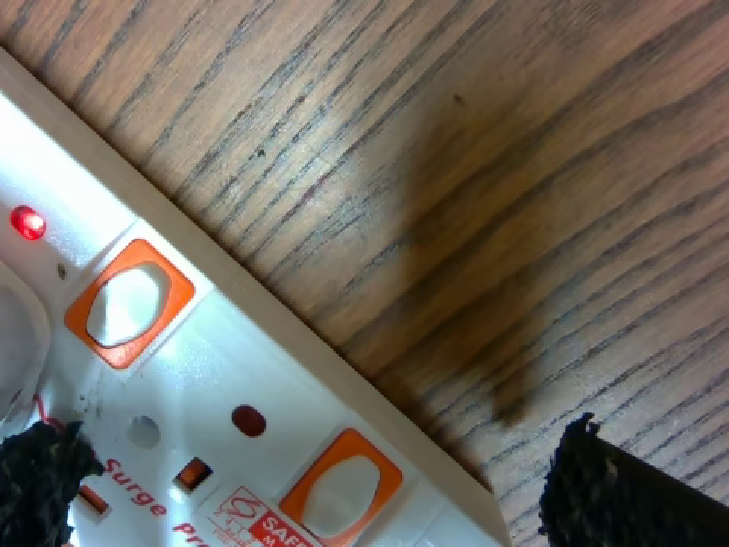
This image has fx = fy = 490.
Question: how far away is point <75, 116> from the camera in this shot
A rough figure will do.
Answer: approx. 10 centimeters

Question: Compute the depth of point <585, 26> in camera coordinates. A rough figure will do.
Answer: approx. 9 centimeters

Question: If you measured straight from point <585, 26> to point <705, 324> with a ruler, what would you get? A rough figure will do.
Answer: approx. 6 centimeters

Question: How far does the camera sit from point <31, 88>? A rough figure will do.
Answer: approx. 9 centimeters

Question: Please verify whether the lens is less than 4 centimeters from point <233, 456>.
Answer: no

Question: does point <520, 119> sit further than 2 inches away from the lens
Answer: yes

